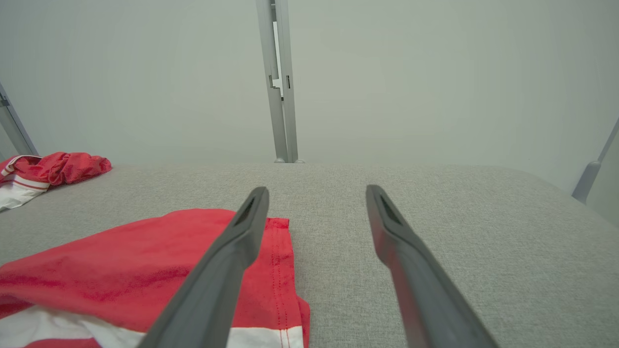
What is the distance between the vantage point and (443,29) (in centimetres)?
59.8

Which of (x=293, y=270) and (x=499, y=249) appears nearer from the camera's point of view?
(x=293, y=270)

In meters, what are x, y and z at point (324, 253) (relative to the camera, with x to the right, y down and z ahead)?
(0.016, 0.086, 0.262)

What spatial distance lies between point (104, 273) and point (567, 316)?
38.2cm

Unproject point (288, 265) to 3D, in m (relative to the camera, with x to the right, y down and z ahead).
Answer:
(-0.018, 0.080, 0.211)

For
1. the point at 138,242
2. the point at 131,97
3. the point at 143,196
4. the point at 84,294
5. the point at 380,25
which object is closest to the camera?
the point at 84,294

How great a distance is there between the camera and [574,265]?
238 millimetres

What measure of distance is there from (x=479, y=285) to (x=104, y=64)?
41.18 inches

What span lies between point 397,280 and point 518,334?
7.84 inches

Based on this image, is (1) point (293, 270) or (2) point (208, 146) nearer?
(1) point (293, 270)

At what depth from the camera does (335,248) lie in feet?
0.88

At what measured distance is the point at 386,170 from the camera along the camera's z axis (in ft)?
1.43

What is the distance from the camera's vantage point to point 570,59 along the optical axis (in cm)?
59.4

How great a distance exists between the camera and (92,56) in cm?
72.7

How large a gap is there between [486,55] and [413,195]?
1.697 ft

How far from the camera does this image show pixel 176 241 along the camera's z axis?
0.22m

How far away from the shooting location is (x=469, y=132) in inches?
27.74

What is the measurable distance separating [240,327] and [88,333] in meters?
0.11

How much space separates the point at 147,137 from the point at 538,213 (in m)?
1.03

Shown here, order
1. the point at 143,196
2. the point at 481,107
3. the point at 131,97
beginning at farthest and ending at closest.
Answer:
the point at 131,97 > the point at 481,107 > the point at 143,196

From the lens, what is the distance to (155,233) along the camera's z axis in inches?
9.52

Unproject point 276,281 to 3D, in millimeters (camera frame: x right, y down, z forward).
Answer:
(-27, 89, 200)

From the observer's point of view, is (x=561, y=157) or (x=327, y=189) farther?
(x=561, y=157)
